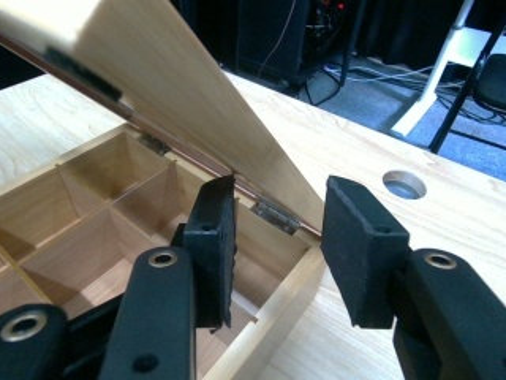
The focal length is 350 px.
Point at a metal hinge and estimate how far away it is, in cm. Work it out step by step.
Location: (264, 212)
Endpoints: (256, 204), (296, 229)
Span in the image = sqrt((296 - 256)^2 + (229 - 204)^2) = 47 px
Physical span ≈ 3.6 cm
Distance from the camera = focal length * physical span / span in the image = 350 * 3.6 / 47 = 26.8 cm
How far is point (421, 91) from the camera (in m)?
1.852
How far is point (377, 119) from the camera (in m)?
1.646
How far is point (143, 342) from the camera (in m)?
0.049
